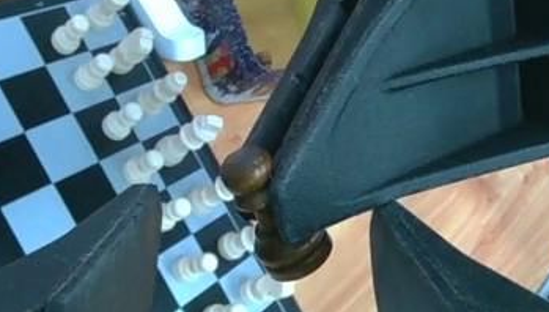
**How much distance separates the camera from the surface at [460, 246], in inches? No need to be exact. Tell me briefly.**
Somewhere near 24 in.

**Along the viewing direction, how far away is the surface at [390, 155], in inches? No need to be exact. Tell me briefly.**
6 in.

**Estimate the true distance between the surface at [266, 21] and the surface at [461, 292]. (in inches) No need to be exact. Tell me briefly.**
Around 18 in, point to point.

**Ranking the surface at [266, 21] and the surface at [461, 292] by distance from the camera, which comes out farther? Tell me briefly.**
It would be the surface at [266, 21].

